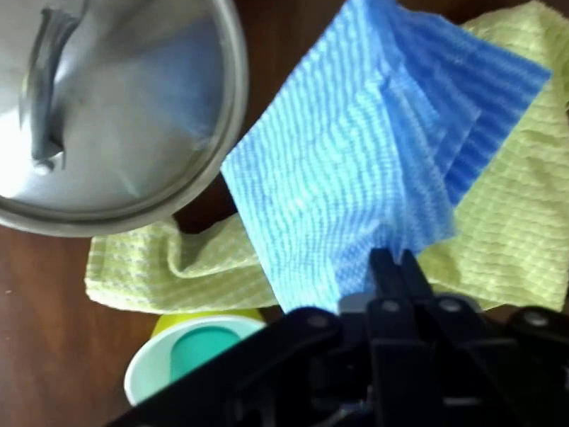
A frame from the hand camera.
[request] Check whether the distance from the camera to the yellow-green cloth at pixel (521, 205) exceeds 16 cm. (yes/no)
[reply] Yes.
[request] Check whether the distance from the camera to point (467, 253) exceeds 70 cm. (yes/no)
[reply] No.
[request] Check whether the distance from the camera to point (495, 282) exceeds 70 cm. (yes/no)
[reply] No.
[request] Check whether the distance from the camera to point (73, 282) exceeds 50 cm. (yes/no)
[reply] No.
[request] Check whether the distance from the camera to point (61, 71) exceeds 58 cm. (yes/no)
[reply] No.
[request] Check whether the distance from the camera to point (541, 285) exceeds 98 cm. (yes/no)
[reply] No.
